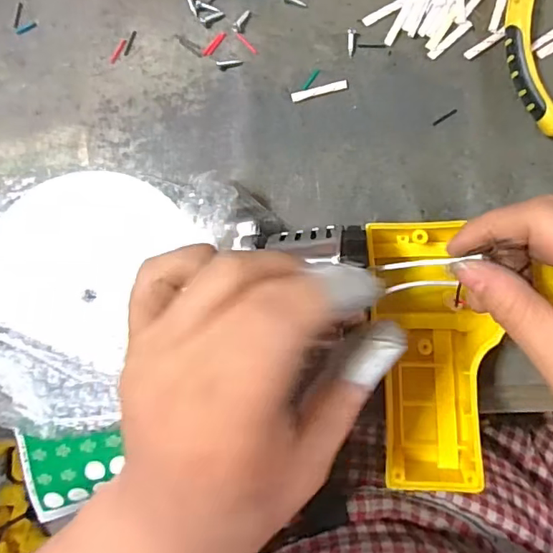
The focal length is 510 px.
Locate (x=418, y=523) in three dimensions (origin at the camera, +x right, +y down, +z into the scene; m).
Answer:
(0.079, 0.129, 0.300)

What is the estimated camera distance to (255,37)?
0.850ft

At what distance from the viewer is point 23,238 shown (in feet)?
0.855

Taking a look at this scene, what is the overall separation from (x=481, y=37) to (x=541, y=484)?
0.994 feet

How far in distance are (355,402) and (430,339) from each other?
8.7 centimetres

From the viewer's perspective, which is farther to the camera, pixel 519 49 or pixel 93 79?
pixel 93 79

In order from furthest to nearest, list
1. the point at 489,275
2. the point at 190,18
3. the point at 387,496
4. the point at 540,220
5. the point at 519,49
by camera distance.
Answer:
the point at 387,496 → the point at 190,18 → the point at 519,49 → the point at 489,275 → the point at 540,220

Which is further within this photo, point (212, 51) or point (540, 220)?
point (212, 51)

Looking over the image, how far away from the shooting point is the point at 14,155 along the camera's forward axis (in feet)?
0.911

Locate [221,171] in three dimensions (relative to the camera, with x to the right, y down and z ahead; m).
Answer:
(-0.028, -0.057, 0.264)

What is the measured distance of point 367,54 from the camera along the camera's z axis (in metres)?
0.253

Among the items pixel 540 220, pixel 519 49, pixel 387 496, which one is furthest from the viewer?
pixel 387 496

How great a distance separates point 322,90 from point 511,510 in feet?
0.875

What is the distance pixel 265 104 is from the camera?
0.261 metres

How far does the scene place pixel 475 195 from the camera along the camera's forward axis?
253 millimetres

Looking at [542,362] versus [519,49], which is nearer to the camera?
[542,362]

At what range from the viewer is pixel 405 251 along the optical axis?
24.7 cm

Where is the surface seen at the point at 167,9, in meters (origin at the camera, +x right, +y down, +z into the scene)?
(-0.061, -0.150, 0.264)

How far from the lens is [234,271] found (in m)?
0.167

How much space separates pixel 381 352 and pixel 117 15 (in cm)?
23.1

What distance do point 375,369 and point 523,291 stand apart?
6.4cm

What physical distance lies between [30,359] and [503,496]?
275mm

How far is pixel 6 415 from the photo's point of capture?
0.857 ft
